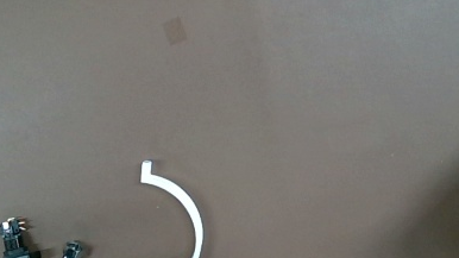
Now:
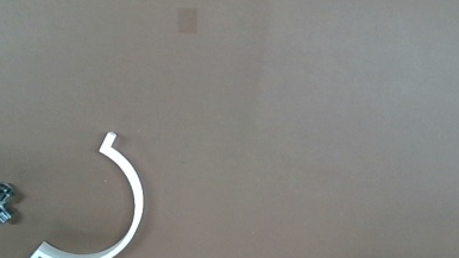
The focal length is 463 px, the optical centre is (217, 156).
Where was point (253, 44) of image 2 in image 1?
[244, 27]
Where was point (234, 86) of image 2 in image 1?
[241, 73]
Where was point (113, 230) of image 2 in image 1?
[181, 248]
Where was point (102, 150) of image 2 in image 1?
[144, 180]
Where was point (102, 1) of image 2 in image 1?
[93, 46]
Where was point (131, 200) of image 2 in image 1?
[187, 215]
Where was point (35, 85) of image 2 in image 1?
[63, 144]
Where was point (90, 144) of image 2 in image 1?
[132, 178]
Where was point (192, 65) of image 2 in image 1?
[195, 71]
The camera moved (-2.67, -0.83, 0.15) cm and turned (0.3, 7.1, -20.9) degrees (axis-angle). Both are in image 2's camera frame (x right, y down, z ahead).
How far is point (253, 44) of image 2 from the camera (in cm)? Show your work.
Same point in image 1: (244, 27)
Lens distortion: small
With the camera's turn undone = (244, 27) rotated by (-0.3, -7.1, 20.9) degrees = (231, 38)
Shift in x = 231 − 253 = -22 px
Pixels from centre = 231 − 217 = 14 px
Depth = (focal length × move right − pixels from centre × move ahead) ÷ shift = (463 × (-2.67) − 14 × 0.15) ÷ (-22) = (-1236.21 − 2.1) ÷ (-22) = -1238.31 ÷ (-22) = 56.3 cm
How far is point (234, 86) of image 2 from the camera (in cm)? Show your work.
Same point in image 1: (241, 73)
Lens distortion: small
With the camera's turn undone = (241, 73) rotated by (-0.3, -7.1, 20.9) degrees = (212, 79)
Shift in x = 212 − 234 = -22 px
Pixels from centre = 212 − 217 = -5 px
Depth = (focal length × move right − pixels from centre × move ahead) ÷ shift = (463 × (-2.67) − (-5) × 0.15) ÷ (-22) = (-1236.21 − (-0.75)) ÷ (-22) = -1235.46 ÷ (-22) = 56.2 cm
